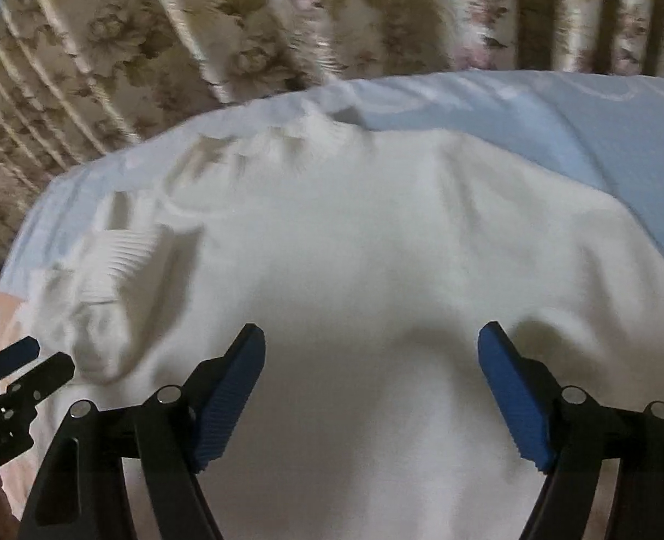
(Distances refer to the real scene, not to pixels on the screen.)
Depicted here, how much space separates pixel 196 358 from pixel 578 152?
270 millimetres

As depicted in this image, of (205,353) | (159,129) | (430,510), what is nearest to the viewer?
(430,510)

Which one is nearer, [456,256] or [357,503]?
[357,503]

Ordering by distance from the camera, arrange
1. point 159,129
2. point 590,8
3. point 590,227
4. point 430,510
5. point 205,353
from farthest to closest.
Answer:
point 159,129 → point 590,8 → point 205,353 → point 590,227 → point 430,510

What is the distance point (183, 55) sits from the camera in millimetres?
509

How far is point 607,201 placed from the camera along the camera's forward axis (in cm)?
13.7

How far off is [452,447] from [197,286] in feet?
0.57

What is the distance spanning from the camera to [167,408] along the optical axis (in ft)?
0.24

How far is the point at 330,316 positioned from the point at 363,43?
38.3 centimetres

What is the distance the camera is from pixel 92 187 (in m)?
0.36

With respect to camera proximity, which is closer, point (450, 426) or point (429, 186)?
point (450, 426)

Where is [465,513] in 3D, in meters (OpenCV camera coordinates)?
(0.051, 0.103, 0.104)

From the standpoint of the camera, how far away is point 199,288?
0.21m

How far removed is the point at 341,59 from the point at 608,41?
37.9 cm

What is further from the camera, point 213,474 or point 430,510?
point 213,474

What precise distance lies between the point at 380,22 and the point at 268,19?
0.647ft

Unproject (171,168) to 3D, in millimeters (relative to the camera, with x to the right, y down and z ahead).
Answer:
(-152, -90, 280)

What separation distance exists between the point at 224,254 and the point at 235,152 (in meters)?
0.10

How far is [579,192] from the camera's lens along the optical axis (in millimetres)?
149

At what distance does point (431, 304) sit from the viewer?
155 millimetres

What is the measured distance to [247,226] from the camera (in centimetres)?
22.0

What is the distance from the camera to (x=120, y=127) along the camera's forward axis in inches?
20.55

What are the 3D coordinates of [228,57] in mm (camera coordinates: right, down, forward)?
(-181, -341, 458)
